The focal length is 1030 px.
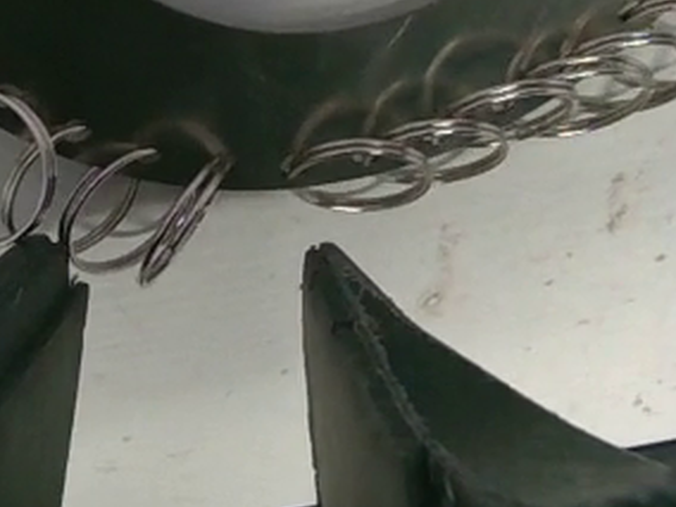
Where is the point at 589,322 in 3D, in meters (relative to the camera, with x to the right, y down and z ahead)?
(0.050, 0.013, 0.216)

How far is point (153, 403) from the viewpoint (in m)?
0.19

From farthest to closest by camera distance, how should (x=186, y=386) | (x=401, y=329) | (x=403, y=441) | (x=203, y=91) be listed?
(x=186, y=386)
(x=203, y=91)
(x=401, y=329)
(x=403, y=441)

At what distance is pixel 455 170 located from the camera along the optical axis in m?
0.17

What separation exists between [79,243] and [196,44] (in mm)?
39

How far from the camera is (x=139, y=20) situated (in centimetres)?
13.6

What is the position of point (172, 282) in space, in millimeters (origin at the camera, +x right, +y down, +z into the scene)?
(-28, 5, 173)

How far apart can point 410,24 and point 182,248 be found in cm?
5.2

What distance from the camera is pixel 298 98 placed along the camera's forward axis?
0.15 meters

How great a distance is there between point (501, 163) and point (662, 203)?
3.9 cm

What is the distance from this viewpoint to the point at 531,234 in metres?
0.19

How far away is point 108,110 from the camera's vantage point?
144 mm

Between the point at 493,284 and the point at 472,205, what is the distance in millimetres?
22

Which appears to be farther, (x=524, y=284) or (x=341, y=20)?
(x=524, y=284)

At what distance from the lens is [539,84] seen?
0.545ft

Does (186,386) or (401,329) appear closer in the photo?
(401,329)

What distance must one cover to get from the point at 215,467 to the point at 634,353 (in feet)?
0.30

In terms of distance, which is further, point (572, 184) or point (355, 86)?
point (572, 184)

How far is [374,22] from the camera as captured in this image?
5.89 inches

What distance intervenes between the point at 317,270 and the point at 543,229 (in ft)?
0.25

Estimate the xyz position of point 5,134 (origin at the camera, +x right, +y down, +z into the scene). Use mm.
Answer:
(-47, -17, 141)

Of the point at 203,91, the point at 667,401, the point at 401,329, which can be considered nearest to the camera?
the point at 401,329

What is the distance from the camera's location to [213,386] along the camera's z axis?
0.19 meters
